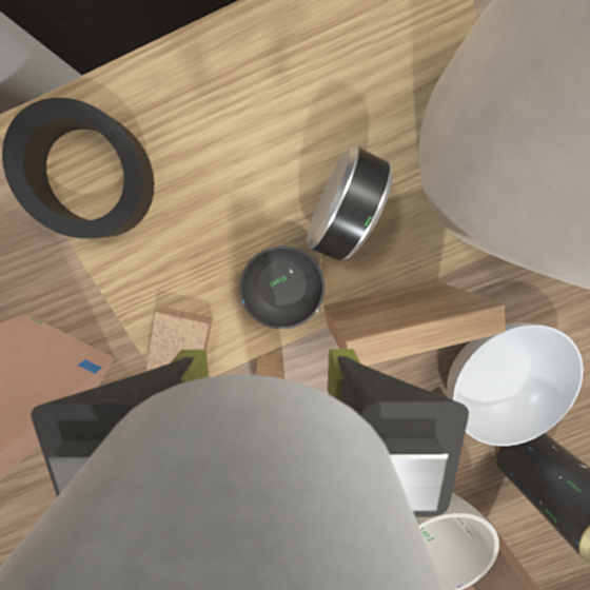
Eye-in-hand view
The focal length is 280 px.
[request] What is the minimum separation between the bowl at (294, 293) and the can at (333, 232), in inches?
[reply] 0.3 inches
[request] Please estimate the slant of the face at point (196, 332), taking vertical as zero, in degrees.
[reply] 90°
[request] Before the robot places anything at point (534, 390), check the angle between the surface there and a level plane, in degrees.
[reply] 43°
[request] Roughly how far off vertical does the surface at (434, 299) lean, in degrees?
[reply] 0°
